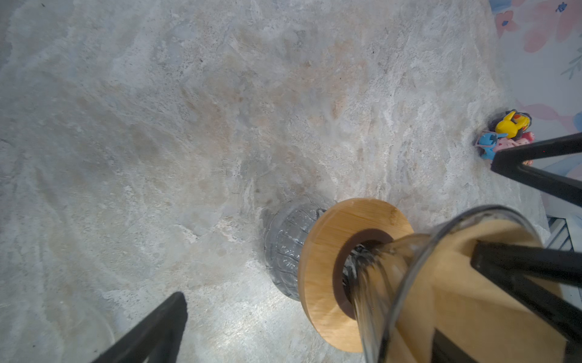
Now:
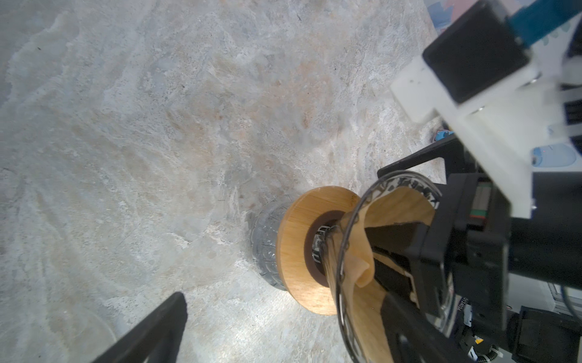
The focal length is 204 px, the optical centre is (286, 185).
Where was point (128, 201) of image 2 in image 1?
[134, 186]
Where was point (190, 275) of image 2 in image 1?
[197, 272]
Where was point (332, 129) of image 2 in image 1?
[364, 122]
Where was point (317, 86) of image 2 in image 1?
[351, 70]
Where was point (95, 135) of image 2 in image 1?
[101, 109]
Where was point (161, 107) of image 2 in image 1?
[175, 83]
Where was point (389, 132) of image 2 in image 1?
[428, 129]
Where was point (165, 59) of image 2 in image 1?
[182, 27]
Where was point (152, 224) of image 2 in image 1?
[159, 213]
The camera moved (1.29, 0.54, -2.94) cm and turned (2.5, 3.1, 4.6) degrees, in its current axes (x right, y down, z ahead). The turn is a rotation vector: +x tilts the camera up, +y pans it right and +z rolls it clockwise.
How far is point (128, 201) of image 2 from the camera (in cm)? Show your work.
In image 1: (134, 186)
Lens distortion: small
Without the rotation = (134, 186) rotated by (-2.5, -3.1, -4.6) degrees = (117, 208)
Shift in x = 117 - 128 = -11 px
Pixels from centre = 117 - 286 = -169 px
Depth = (focal length * move right - pixels from centre * move ahead) / shift = (204 * 1.29 - (-169) * (-2.94)) / (-11) = (263.16 - 496.86) / (-11) = -233.7 / (-11) = 21.2 cm
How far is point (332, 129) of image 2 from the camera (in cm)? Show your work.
In image 1: (364, 122)
Lens distortion: small
Without the rotation = (364, 122) rotated by (-2.5, -3.1, -4.6) degrees = (346, 127)
Shift in x = 346 - 332 = 14 px
Pixels from centre = 346 - 286 = 60 px
Depth = (focal length * move right - pixels from centre * move ahead) / shift = (204 * 1.29 - 60 * (-2.94)) / 14 = (263.16 - (-176.4)) / 14 = 439.56 / 14 = 31.4 cm
